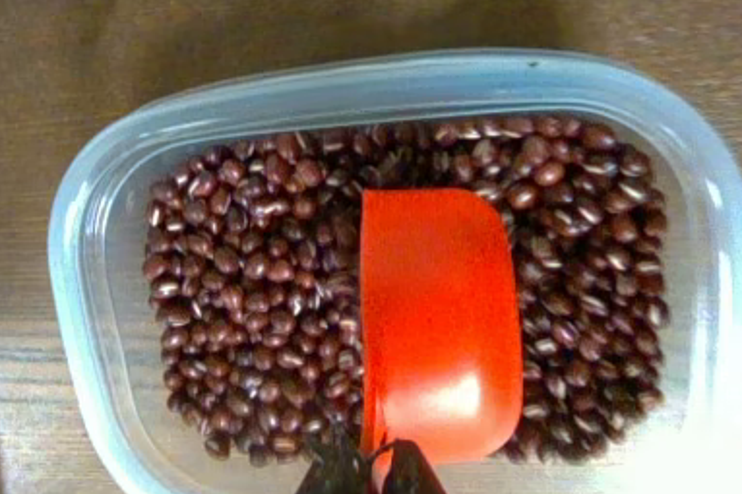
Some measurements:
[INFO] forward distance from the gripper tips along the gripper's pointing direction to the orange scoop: 2.7 cm
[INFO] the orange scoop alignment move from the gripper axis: 1.1 cm to the right and 0.9 cm up
